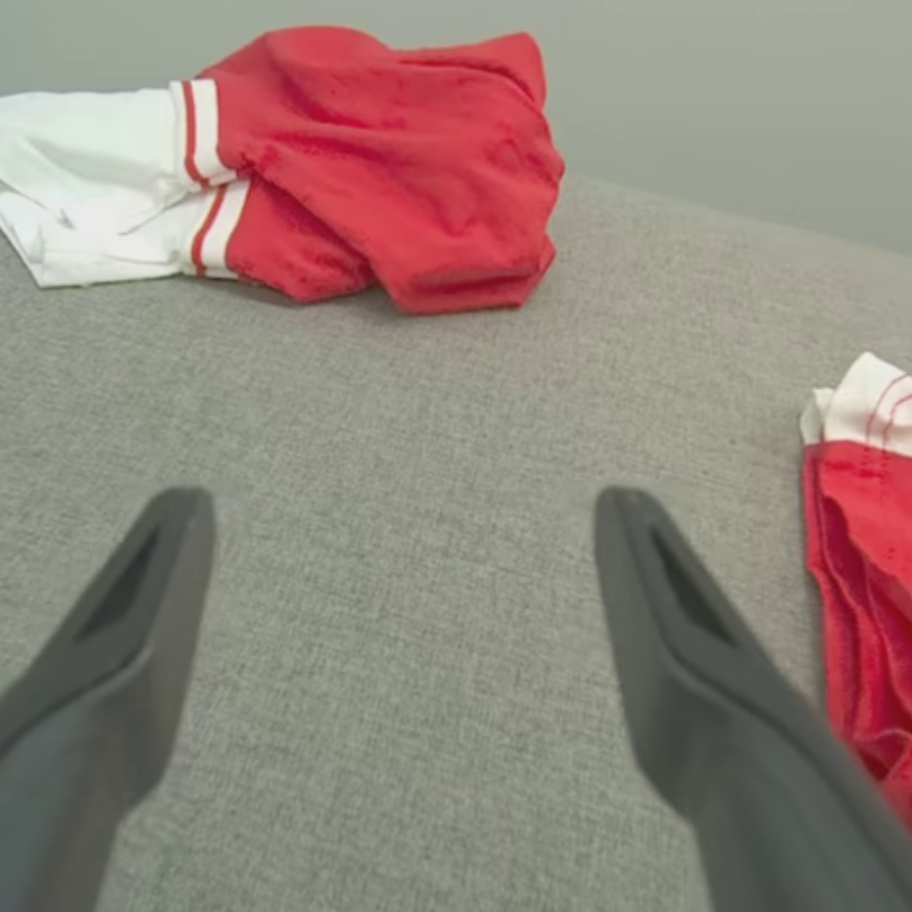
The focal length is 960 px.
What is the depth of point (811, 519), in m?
0.257
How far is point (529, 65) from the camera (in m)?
0.328
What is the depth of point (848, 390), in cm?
27.4
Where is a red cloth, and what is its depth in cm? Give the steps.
Position in the image: (386, 145)
Edge pixels: (223, 165), (561, 176)
Apparent span = √((561 − 223)² + (176 − 165)²) = 338 px
Actual span ≈ 11.6 cm
Depth = focal length × actual span ÷ apparent span = 960 × 11.6 ÷ 338 = 32.9 cm
